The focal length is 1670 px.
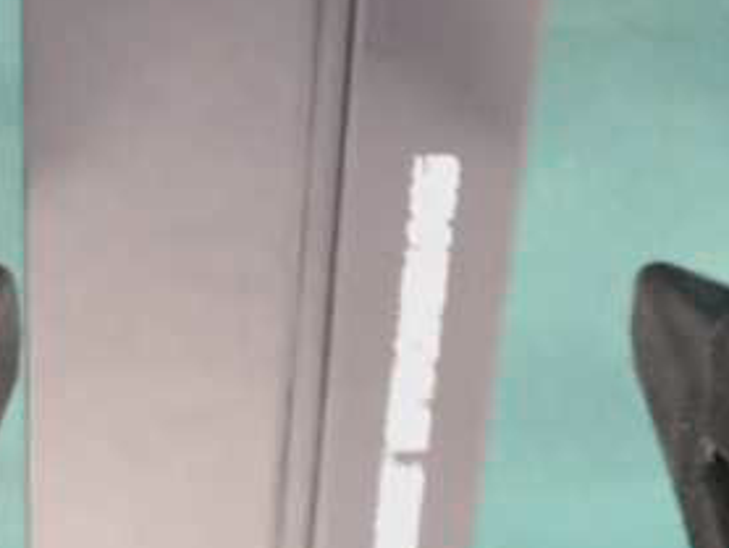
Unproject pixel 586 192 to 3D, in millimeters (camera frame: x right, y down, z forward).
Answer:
(38, -14, 288)

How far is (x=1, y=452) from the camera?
11.75 inches

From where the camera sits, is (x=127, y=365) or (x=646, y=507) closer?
(x=127, y=365)

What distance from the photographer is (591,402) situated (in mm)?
310

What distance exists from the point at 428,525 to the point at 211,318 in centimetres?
4.0

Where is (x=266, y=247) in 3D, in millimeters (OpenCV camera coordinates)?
(-11, -3, 184)

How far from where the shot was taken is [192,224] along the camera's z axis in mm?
182

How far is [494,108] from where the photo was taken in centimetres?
17.9

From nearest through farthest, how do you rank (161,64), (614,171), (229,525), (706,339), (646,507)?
(706,339) → (161,64) → (229,525) → (614,171) → (646,507)

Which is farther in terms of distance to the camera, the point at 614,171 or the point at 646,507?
the point at 646,507

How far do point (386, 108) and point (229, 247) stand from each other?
0.024 m

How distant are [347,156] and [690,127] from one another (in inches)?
4.80

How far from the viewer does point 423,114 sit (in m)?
0.178

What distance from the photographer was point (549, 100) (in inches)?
10.97

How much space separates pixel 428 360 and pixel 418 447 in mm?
12

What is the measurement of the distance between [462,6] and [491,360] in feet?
0.144

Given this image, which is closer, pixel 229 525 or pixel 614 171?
pixel 229 525

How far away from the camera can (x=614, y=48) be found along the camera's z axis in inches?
10.84

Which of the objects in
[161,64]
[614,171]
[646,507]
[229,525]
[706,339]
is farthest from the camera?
[646,507]

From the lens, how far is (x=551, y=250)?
0.961 feet

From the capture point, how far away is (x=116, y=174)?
17.8cm

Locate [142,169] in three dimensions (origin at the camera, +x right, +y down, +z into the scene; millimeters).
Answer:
(-24, -11, 178)
